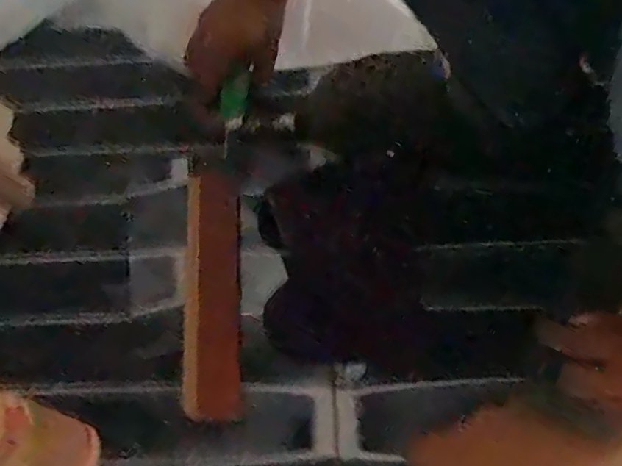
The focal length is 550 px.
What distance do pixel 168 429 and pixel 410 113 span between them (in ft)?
1.262

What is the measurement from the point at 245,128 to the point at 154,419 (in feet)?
0.999

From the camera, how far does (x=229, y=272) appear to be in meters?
0.546

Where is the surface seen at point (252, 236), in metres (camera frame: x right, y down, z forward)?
(-0.059, 0.003, 0.560)

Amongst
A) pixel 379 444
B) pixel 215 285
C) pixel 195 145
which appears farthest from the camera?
pixel 195 145

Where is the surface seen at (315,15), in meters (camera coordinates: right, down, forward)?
(0.005, -0.227, 0.580)

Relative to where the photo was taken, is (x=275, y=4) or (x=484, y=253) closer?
(x=484, y=253)

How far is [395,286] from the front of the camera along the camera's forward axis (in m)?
0.537

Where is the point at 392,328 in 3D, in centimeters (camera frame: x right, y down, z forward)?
(7.8, 9.1, 52.5)

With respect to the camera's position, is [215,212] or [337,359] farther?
[215,212]

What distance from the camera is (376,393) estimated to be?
50.0cm

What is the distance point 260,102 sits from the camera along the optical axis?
0.592 metres

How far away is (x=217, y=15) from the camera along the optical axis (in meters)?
0.584

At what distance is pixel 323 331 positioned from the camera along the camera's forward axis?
1.735 feet

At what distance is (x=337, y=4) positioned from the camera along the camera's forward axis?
57.6 centimetres

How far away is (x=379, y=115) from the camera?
0.586 m

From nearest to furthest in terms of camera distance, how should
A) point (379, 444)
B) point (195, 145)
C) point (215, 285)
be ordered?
point (379, 444), point (215, 285), point (195, 145)

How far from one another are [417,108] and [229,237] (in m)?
0.236

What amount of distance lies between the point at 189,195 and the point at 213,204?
0.028 meters

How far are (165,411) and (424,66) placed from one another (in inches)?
16.32

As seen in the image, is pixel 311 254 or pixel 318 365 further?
pixel 311 254

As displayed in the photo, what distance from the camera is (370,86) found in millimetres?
586

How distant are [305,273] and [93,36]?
1.470ft
